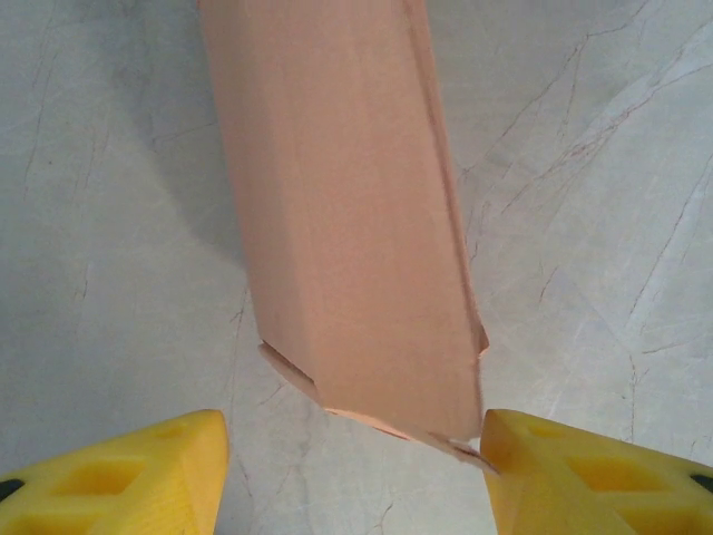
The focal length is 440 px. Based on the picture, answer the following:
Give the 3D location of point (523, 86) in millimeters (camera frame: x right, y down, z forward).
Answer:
(76, -80, 191)

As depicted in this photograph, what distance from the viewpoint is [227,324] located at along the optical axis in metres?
0.21

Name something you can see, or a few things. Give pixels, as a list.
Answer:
- paper box (345, 223)

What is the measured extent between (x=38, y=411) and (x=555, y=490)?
0.815 ft

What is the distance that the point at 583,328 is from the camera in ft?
0.63

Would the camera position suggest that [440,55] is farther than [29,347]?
No

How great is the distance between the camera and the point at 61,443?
21.9 cm

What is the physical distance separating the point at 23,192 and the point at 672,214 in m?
0.30

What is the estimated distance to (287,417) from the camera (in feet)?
0.68

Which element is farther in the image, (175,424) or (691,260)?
(691,260)

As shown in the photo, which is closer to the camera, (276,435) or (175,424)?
(175,424)

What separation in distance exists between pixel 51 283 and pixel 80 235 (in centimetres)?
2.9

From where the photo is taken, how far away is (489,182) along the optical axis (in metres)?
0.19

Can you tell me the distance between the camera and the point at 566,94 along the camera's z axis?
18.9cm

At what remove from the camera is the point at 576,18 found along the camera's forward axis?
0.615 ft

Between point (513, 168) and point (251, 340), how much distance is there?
143mm

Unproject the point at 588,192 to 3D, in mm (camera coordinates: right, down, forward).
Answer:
(105, -34, 190)

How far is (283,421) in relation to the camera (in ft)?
0.68
